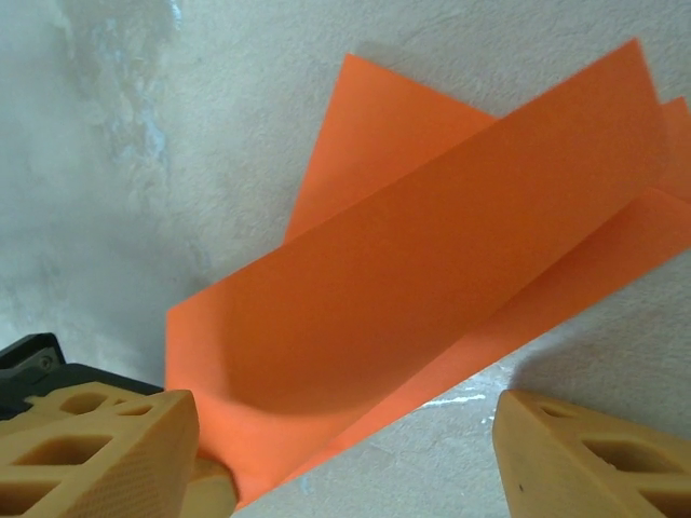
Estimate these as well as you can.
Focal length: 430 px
**Pixel (174, 225) vs pixel (314, 280): is the first one nearer the camera?**
No

**Is pixel (279, 296) more in the foreground than pixel (18, 39)?**
Yes

**quick q: pixel (591, 254) under 20 cm from the cam?**
Yes

**How long would a straight line from pixel (675, 337) to pixel (292, 480) be?**
12.8 cm

**distance pixel (591, 254) and pixel (18, 39)**
24.4 cm

